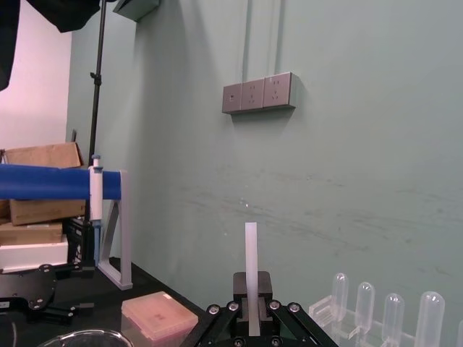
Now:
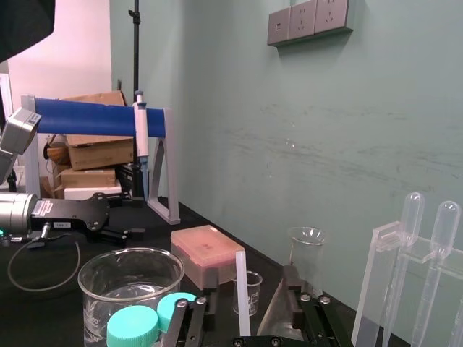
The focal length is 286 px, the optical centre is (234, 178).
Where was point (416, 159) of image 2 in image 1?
[353, 221]
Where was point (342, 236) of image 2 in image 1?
[294, 294]
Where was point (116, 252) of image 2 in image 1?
[62, 337]
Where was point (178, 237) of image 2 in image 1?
[129, 307]
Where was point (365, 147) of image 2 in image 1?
[310, 209]
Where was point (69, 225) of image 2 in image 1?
[7, 305]
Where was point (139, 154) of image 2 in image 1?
[92, 218]
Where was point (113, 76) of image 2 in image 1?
[68, 126]
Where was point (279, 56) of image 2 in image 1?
[233, 123]
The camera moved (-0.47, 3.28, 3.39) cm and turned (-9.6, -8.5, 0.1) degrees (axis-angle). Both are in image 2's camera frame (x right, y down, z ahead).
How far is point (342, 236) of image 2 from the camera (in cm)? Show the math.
Match in image 1: (294, 294)
Lens distortion: small
Corrected for the turn = (294, 294) rotated by (9.6, 8.5, -0.1) degrees = (336, 245)
Parallax in y = 245 - 236 = 9 px, too small to triangulate
Depth ≈ 73.5 cm
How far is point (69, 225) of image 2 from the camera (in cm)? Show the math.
Match in image 1: (7, 305)
Lens distortion: small
Corrected for the turn = (7, 305) rotated by (9.6, 8.5, -0.1) degrees = (79, 243)
Parallax in y = 243 - 225 = 18 px
Pixels from centre = 243 - 178 = 65 px
Depth = (focal length · move down - pixels from centre · move ahead) / parallax = (286 · 3.28 - 65 · 3.39) / 18 = (938.08 - 220.35) / 18 = 717.73 / 18 = 39.9 cm
